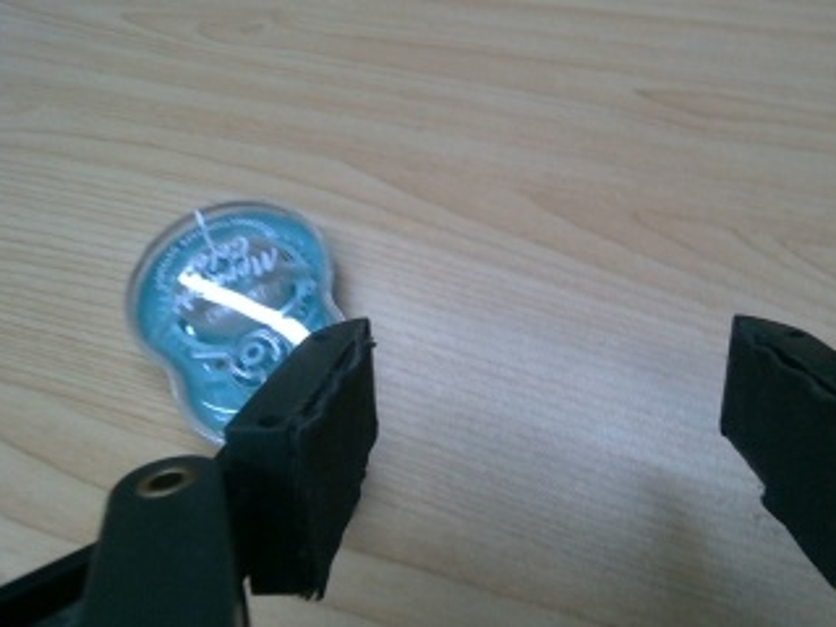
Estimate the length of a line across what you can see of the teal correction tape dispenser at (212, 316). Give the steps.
True span ~ 5.0 cm
Edge pixels: (163, 367), (304, 223)
Span in pixels = sqrt((304 - 163)**2 + (367 - 223)**2) = 202 px
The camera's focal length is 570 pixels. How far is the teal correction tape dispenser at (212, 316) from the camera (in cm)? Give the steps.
Distance = focal length * true span / span in pixels = 570 * 5.0 / 202 = 14.1 cm
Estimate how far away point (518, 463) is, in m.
0.129
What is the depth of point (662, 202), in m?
0.166
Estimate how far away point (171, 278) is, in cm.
14.4
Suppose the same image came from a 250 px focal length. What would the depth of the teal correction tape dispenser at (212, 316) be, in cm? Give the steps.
Distance = focal length * true span / span in pixels = 250 * 5.0 / 202 = 6.2 cm
